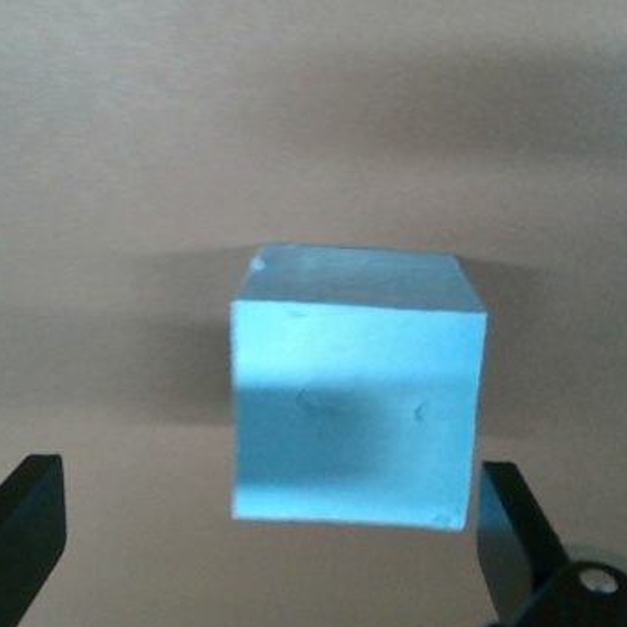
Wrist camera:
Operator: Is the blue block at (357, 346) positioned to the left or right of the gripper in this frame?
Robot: right
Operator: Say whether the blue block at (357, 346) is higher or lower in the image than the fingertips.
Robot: higher
